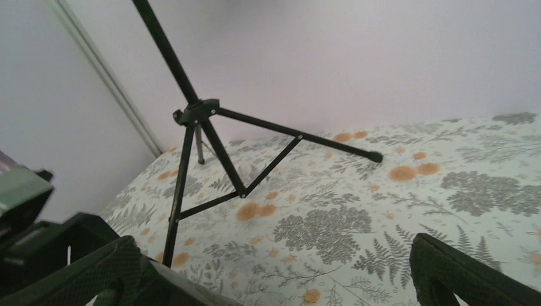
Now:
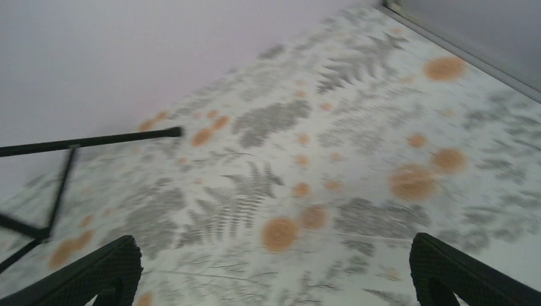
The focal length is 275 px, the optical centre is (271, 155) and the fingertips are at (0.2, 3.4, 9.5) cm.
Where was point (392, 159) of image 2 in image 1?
out of view
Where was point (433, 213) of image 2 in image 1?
out of view
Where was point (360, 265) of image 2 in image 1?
out of view
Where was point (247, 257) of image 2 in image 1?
out of view
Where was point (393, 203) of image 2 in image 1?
out of view
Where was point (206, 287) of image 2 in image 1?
out of view
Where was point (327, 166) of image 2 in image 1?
out of view
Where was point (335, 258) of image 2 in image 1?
out of view
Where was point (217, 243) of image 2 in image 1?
[398, 288]
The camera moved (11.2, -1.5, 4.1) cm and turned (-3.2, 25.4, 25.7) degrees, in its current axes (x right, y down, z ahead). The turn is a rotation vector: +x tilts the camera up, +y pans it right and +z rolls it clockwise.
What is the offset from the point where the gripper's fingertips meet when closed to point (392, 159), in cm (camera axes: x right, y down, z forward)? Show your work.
Same point in image 1: out of view, so can't triangulate
Estimated depth ≈ 29.5 cm
Right of the camera = (x − centre x) × depth / focal length = (392 − 271) × 29.5 / 275 = 13.0 cm
Down from the camera = (y − centre y) × depth / focal length = (159 − 155) × 29.5 / 275 = 0.4 cm
Offset = (right, down, depth) − fingertips = (13.0, 0.4, 29.5) − (0.2, 3.4, 9.5) = (12.8, -3.0, 20.0) cm
Would closing now pinch that exact spot? no
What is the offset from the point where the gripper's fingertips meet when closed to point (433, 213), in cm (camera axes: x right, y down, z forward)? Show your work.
Same point in image 1: out of view, so can't triangulate
Estimated depth ≈ 24.5 cm
Right of the camera ≈ 14.6 cm
Down from the camera ≈ 5.3 cm
Offset = (right, down, depth) − fingertips = (14.6, 5.3, 24.5) − (0.2, 3.4, 9.5) = (14.4, 1.9, 15.0) cm
Would closing now pinch that exact spot? no
